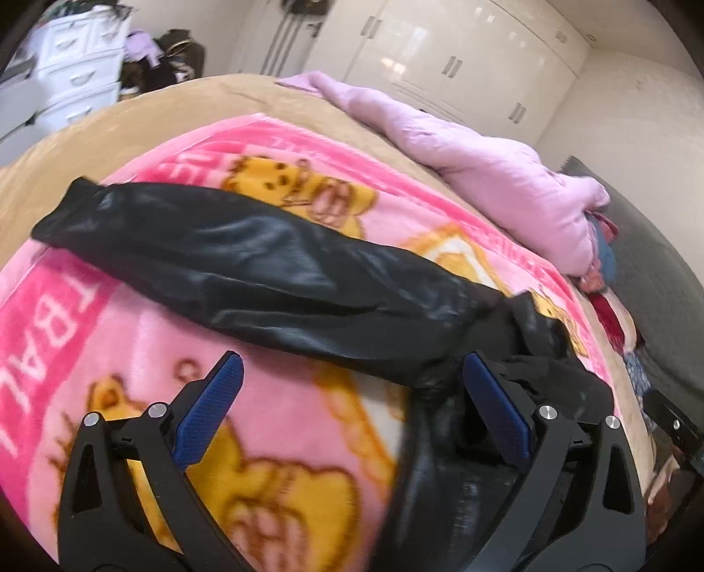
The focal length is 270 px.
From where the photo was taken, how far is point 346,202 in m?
0.385

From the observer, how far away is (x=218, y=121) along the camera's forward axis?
0.432 m

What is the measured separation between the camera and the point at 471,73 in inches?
70.34

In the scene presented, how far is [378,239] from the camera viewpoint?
0.370 metres

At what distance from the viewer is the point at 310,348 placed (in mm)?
186

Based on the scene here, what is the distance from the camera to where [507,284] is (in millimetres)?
475

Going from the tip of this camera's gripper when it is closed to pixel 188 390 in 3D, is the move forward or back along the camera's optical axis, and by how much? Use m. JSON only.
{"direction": "back", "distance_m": 0.055}

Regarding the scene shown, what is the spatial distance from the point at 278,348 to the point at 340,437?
78 millimetres

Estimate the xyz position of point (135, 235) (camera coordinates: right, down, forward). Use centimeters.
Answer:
(-18.3, -3.8, 17.3)

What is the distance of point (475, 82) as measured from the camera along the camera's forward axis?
184.3 cm

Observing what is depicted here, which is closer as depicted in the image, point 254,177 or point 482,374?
point 482,374

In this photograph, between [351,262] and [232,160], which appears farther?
[232,160]

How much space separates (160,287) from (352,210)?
0.287m

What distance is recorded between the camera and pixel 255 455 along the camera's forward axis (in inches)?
5.35

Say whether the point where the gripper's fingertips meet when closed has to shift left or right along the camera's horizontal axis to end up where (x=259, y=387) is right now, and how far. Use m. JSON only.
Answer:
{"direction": "left", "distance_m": 0.063}

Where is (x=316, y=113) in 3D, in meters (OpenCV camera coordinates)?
(-0.127, -0.596, 0.830)

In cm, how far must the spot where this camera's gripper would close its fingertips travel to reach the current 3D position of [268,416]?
8.4

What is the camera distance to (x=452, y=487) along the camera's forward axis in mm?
153

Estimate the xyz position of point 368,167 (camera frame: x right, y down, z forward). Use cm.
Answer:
(3.6, -24.3, 54.9)

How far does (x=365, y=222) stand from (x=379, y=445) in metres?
0.294

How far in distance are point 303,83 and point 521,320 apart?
1459mm

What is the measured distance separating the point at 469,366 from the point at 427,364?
115 millimetres

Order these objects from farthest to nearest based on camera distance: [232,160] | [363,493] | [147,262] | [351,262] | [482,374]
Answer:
[232,160] → [351,262] → [147,262] → [363,493] → [482,374]

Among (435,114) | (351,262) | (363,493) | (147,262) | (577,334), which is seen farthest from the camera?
(435,114)

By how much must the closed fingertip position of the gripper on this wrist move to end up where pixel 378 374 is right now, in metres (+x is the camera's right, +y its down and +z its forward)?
(0.021, 0.037, 0.068)

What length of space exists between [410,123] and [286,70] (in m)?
2.462

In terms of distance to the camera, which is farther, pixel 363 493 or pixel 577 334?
pixel 577 334
